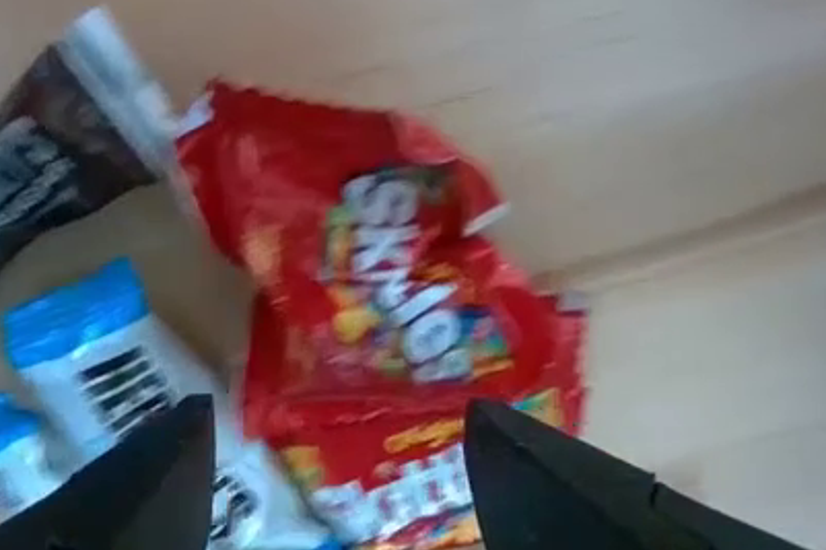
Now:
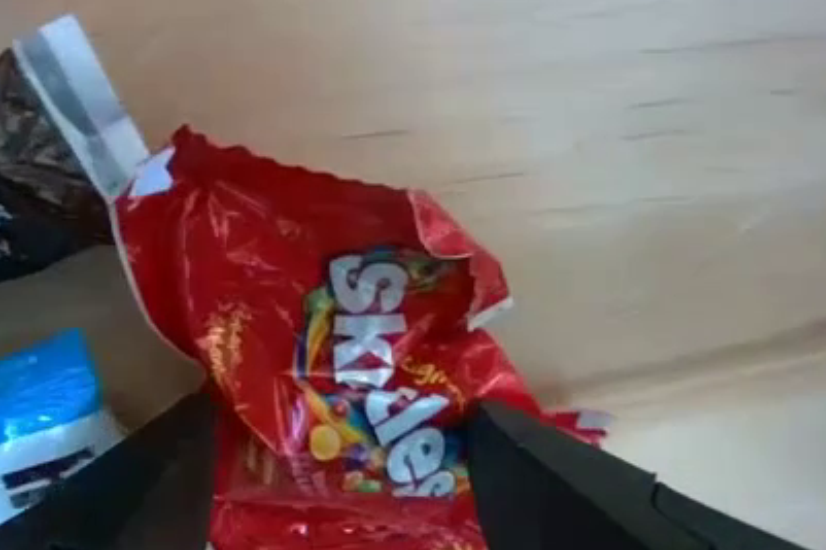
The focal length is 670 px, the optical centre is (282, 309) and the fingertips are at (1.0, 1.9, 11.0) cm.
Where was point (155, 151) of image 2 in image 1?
[191, 99]
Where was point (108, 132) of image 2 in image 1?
[134, 95]
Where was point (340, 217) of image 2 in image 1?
[350, 142]
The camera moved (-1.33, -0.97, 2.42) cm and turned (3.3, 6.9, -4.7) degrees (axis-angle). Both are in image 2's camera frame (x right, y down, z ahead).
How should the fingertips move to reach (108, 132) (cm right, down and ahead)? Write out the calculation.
Same point in image 1: (134, 95)
Lens distortion: small
With the camera's turn undone = (134, 95) rotated by (-3.3, -6.9, 4.7) degrees = (67, 116)
Disparity in x = 67 - 108 = -41 px
Pixels from centre = 67 - 282 = -215 px
Depth = (focal length * move right - pixels from centre * move ahead) / disparity = (670 * (-1.33) - (-215) * 2.42) / (-41) = (-891.1 - (-520.3)) / (-41) = -370.8 / (-41) = 9.0 cm
Right of the camera = (x - centre x) * depth / focal length = (108 - 282) * 9.0 / 670 = -2.3 cm
Down from the camera = (y - centre y) * depth / focal length = (132 - 309) * 9.0 / 670 = -2.4 cm
From the fingertips = (right, down, depth) - fingertips = (-2.3, -2.4, 9.0) - (1.0, 1.9, 11.0) = (-3.3, -4.3, -2.0) cm
Between the fingers? no
